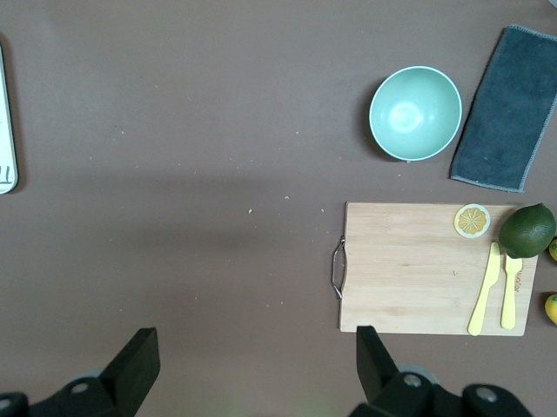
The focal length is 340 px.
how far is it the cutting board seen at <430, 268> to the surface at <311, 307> A string stretched from the cutting board seen at <430, 268> to the surface at <311, 307> would measure 21.9cm.
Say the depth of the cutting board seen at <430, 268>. Measured from the camera, the cutting board seen at <430, 268> is 57.6cm away.
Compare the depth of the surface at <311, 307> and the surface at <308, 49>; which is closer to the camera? Looking at the surface at <311, 307> and the surface at <308, 49>, what sits nearer the lens is the surface at <308, 49>.
